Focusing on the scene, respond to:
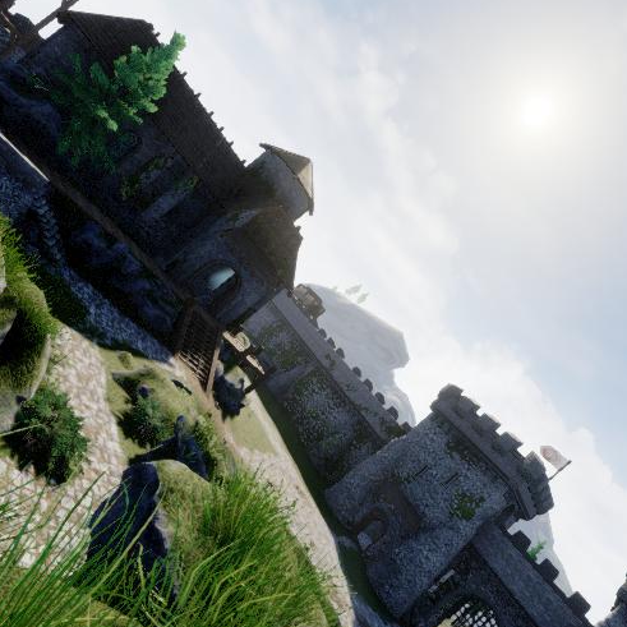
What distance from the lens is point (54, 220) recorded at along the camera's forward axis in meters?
20.3

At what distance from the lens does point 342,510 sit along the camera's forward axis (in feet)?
123

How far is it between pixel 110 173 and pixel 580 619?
47070 millimetres

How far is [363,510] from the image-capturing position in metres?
37.0

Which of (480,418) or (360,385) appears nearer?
(480,418)

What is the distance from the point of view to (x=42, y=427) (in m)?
8.80

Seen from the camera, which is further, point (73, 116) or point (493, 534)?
point (493, 534)

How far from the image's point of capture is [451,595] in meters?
32.0

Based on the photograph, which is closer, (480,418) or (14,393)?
(14,393)

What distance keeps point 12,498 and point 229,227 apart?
75.3 feet

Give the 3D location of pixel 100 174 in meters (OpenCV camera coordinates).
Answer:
(-13.25, -8.60, 27.05)

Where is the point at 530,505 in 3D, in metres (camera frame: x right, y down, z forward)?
(20.45, 18.05, 36.19)

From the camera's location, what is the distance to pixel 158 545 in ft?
9.84

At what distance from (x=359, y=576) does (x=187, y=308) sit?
24.4 metres

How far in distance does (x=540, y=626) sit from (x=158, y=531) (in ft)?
123

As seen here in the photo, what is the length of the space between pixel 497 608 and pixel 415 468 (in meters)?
12.3

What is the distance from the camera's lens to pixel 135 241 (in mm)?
27889

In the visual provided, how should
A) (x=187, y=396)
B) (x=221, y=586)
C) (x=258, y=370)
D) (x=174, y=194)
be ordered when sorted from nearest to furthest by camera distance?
(x=221, y=586), (x=187, y=396), (x=174, y=194), (x=258, y=370)

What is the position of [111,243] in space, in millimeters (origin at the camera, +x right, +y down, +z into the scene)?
(-10976, -3760, 23392)

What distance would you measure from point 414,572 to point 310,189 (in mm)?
32113

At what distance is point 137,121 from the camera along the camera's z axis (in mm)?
24462

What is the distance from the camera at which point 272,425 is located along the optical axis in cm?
4130

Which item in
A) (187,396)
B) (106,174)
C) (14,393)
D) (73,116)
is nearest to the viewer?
(14,393)
